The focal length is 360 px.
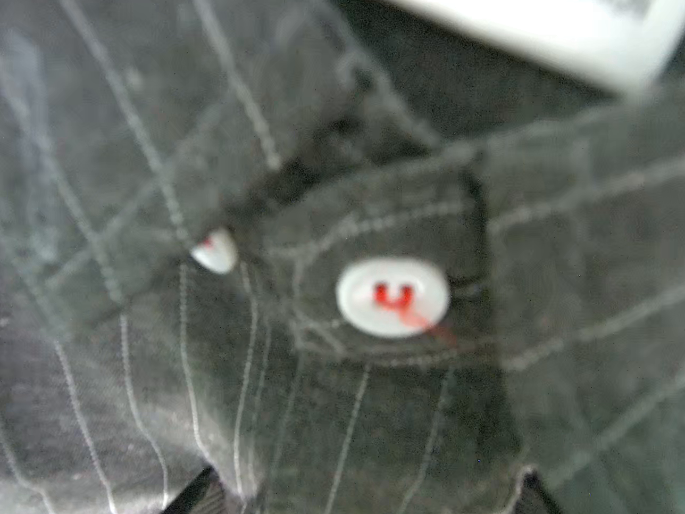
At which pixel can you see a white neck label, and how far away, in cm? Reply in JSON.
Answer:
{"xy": [523, 2], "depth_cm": 4.8}

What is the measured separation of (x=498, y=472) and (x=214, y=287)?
7.6cm

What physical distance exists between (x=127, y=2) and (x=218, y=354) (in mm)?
61

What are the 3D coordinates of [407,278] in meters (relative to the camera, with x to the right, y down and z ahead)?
(0.011, 0.004, 0.061)

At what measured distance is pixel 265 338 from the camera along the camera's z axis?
0.259 ft

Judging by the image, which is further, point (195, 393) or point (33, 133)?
point (195, 393)

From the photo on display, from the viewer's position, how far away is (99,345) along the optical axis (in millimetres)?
85

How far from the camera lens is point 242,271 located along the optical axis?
0.246 ft

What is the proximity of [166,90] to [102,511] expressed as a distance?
0.117 m

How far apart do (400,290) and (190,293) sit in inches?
1.80

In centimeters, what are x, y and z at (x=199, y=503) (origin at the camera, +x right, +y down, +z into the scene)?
(-3.2, 5.1, 7.8)

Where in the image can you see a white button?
[392,297]

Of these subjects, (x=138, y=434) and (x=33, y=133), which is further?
(x=138, y=434)

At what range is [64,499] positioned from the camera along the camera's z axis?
0.106 metres

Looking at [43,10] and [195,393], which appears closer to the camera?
[43,10]

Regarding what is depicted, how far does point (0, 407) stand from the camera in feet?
0.295

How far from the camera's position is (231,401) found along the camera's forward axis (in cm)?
8.4

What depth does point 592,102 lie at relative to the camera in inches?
2.06

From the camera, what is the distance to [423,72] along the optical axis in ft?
0.178
